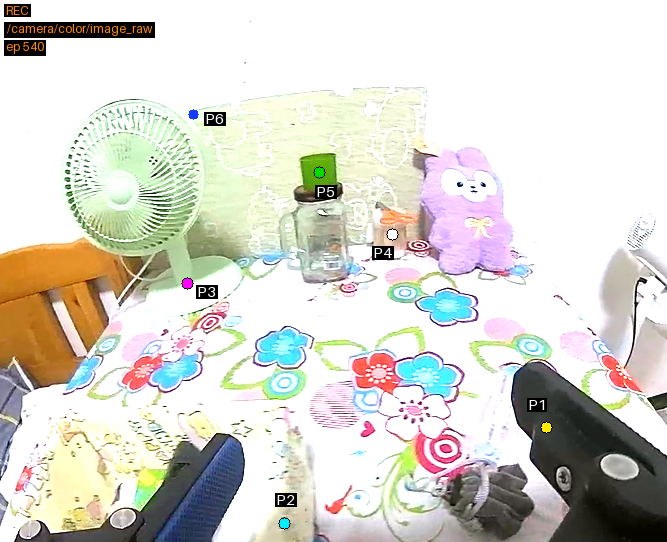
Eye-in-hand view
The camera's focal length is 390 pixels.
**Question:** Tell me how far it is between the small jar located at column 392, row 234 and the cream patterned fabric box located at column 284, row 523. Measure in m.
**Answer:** roughly 0.508 meters

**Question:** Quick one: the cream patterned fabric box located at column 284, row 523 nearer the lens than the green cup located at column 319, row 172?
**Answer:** yes

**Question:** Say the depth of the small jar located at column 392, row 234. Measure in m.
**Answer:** roughly 0.623 meters

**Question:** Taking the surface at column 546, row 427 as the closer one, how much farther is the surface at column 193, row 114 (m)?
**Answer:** roughly 0.544 meters

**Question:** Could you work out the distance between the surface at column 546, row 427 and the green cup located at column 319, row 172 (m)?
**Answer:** roughly 0.500 meters

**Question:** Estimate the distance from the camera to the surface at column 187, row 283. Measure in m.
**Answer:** roughly 0.602 meters

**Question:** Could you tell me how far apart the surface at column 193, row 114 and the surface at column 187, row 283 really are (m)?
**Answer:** roughly 0.294 meters

